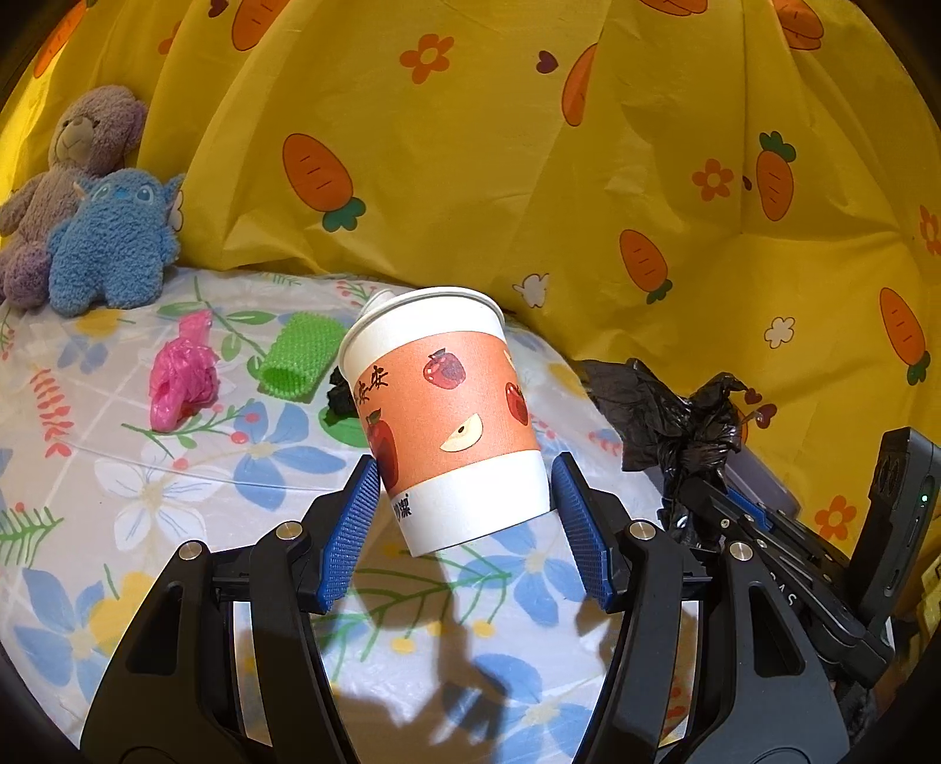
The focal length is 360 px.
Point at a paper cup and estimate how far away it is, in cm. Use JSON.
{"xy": [426, 364], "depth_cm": 10.4}
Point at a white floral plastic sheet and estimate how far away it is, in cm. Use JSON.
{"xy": [475, 651], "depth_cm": 16.0}
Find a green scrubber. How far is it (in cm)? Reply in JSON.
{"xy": [305, 348], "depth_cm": 29.6}
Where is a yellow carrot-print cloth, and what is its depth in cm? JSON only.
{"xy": [697, 189], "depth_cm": 47.5}
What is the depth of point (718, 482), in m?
0.164
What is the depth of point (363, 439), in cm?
27.6
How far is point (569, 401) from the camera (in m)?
0.436
